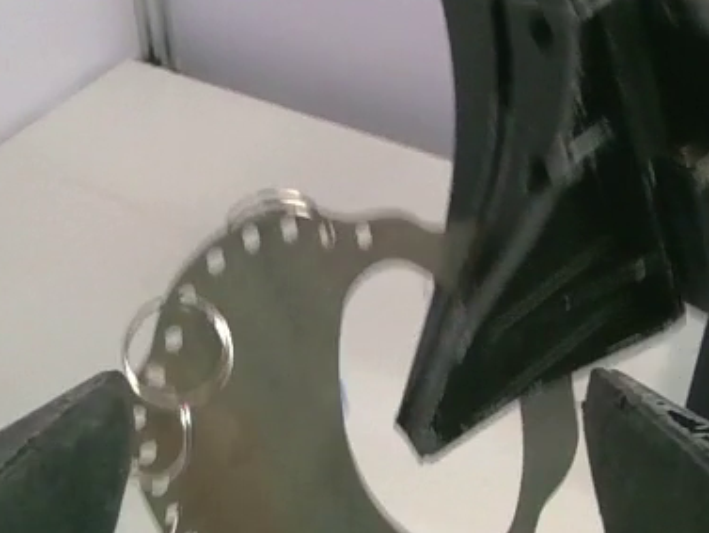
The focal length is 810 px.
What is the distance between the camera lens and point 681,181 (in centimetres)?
19.0

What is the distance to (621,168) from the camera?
0.20 metres

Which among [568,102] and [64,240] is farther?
[64,240]

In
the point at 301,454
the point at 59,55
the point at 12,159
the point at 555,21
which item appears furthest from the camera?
the point at 59,55

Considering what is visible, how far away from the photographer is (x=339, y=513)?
0.21 meters

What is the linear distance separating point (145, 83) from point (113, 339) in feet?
1.32

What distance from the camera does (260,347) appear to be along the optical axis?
7.26 inches

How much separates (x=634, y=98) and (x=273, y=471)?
0.398 feet

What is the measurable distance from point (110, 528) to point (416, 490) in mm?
409

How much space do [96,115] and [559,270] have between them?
0.78m

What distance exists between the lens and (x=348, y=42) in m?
0.91

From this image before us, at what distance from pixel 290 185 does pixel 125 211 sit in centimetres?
16.3

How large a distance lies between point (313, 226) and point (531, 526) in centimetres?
13.9

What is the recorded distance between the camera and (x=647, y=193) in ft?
0.64

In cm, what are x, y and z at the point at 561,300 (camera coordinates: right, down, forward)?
(5.5, 0.9, 21.2)

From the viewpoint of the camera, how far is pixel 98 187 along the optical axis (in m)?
0.81

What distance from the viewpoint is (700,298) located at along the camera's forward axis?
211mm

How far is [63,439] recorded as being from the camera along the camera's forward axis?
0.378ft

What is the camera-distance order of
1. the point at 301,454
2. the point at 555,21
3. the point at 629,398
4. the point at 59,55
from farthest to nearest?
the point at 59,55, the point at 301,454, the point at 555,21, the point at 629,398

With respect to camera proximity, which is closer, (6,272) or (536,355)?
(536,355)

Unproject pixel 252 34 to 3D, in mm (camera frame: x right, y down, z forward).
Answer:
(-119, -272, 963)

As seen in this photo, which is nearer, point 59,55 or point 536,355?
point 536,355

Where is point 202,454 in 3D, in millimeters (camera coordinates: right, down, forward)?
(-35, 43, 184)
